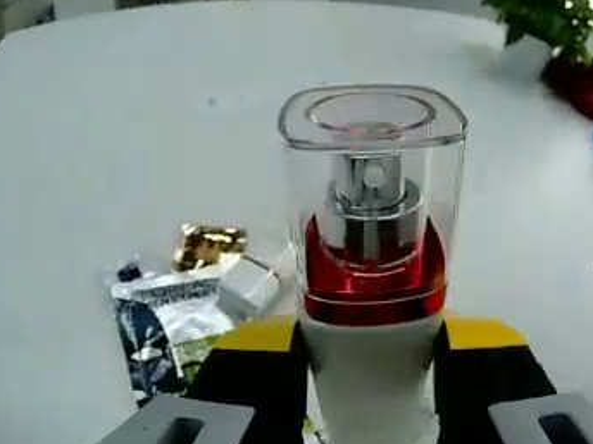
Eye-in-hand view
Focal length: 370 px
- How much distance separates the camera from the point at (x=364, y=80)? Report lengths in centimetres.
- Maybe 62.6 cm.
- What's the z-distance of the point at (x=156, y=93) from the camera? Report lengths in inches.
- It's 20.0 in away.
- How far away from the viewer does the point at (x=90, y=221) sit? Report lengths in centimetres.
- I'd say 33.4 cm.
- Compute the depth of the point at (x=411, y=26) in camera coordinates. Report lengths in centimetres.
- The depth is 96.6 cm.
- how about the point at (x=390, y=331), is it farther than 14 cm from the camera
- No.
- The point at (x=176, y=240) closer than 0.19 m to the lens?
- No.
